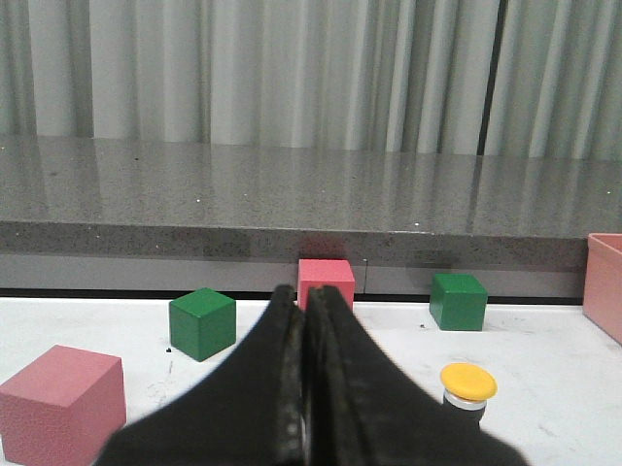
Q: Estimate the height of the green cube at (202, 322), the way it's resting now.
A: About 49 millimetres
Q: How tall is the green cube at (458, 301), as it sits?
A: About 49 millimetres
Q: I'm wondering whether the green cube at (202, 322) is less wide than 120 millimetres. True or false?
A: True
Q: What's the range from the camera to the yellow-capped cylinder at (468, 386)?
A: About 327 millimetres
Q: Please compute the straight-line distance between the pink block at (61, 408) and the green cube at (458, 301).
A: About 395 millimetres
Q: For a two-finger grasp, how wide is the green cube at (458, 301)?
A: About 61 millimetres
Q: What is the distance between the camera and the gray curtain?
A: About 1184 millimetres
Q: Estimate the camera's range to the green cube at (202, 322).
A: About 455 millimetres
